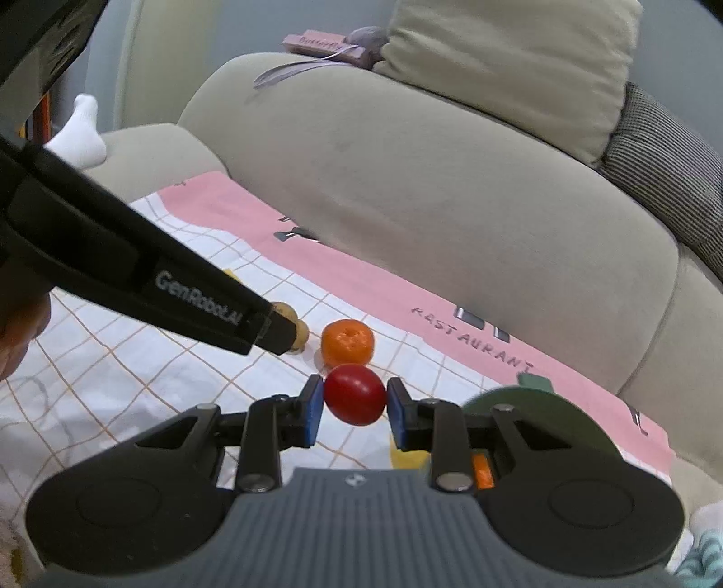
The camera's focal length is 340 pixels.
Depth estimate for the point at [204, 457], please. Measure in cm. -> 6.6 centimetres.
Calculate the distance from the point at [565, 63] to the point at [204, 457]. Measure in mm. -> 616 millimetres.
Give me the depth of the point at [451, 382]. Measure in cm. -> 32.5 centimetres.
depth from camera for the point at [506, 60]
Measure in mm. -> 384 millimetres.
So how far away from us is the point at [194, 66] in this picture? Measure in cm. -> 110.6 centimetres.
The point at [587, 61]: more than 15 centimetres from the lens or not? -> Yes.
